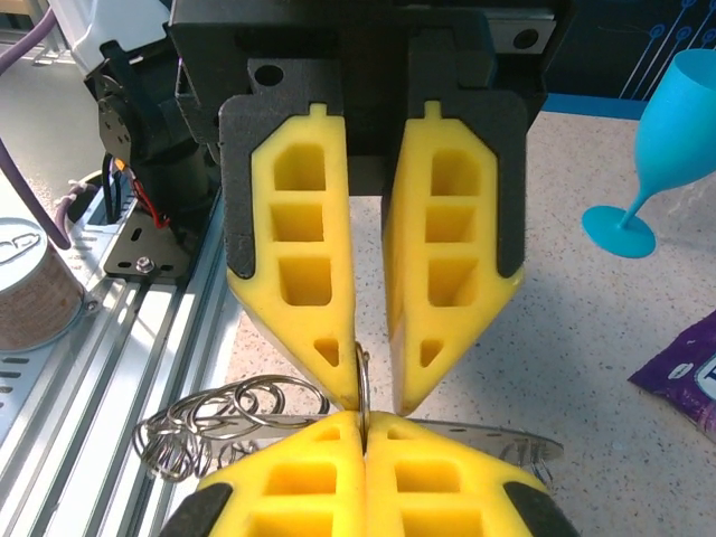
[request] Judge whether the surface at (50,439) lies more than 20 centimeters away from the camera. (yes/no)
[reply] yes
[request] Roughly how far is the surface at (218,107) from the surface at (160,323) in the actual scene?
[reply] 26.8 centimeters
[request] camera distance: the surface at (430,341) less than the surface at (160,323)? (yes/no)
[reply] yes
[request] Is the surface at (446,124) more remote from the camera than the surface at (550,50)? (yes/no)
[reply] no
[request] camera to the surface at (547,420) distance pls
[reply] 31.4 centimeters
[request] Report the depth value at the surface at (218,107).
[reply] 11.5 centimeters
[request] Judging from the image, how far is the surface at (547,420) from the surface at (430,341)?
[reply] 26.8 centimeters
